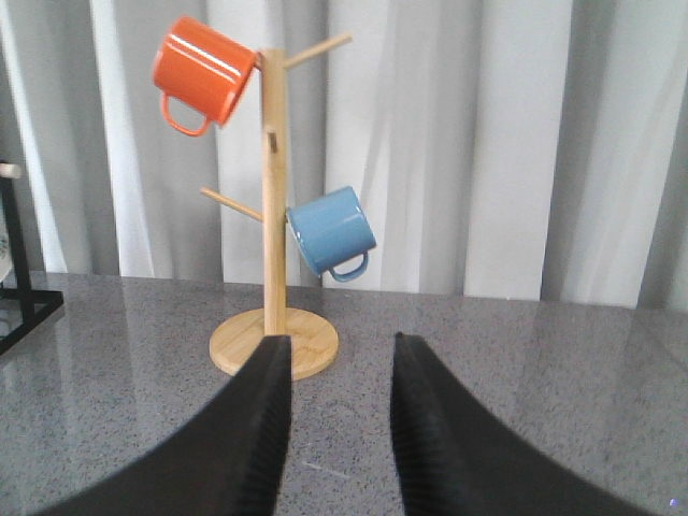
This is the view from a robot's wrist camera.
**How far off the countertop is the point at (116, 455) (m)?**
About 0.000 m.

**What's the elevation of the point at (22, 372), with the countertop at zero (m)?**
About 0.000 m.

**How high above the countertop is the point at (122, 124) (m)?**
About 0.200 m.

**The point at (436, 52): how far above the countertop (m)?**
About 0.292 m.

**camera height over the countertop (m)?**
About 0.300 m.

